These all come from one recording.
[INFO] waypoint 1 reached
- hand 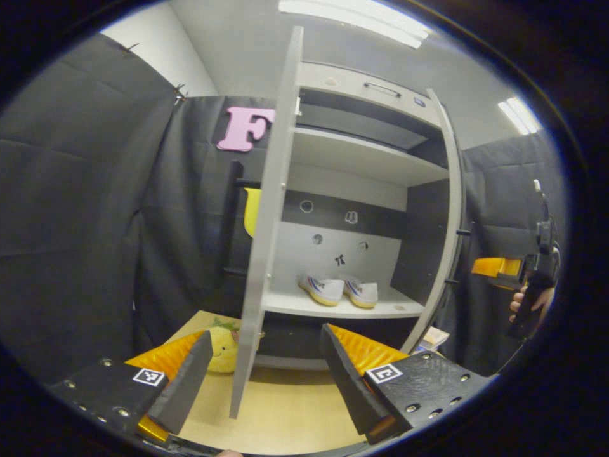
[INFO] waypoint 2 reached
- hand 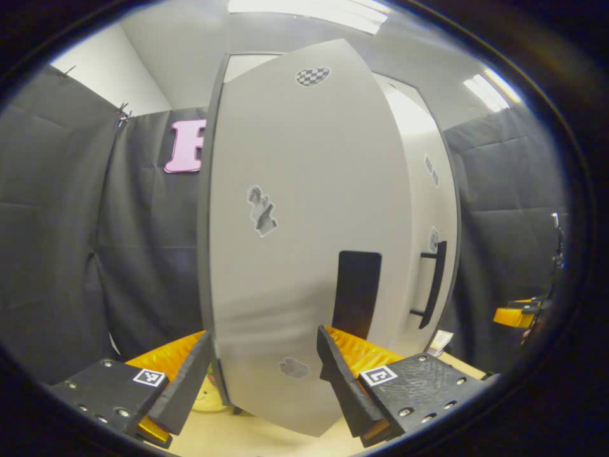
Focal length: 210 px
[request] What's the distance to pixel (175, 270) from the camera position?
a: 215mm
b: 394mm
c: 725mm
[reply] c
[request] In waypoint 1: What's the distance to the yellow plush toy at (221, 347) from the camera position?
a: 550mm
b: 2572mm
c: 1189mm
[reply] a
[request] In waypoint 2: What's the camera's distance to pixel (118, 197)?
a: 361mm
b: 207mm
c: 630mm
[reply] c
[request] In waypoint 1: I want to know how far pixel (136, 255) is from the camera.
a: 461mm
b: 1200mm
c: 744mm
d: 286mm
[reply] c
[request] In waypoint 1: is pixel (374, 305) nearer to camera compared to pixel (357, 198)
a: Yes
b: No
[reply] a
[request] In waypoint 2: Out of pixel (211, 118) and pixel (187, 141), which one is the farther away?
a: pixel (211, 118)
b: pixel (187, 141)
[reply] b
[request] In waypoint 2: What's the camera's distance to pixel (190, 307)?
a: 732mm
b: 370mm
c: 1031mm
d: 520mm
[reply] a
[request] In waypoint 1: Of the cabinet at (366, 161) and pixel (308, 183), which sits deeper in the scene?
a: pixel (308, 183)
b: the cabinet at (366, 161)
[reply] a
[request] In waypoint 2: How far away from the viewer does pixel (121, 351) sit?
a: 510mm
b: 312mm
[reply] a
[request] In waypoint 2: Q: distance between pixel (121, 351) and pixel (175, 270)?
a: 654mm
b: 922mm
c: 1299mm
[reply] a
